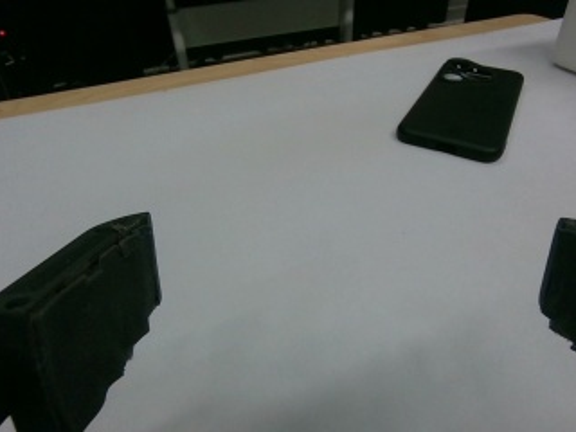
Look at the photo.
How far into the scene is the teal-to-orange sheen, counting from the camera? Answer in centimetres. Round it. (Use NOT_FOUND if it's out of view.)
NOT_FOUND
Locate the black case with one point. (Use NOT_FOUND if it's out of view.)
461,108
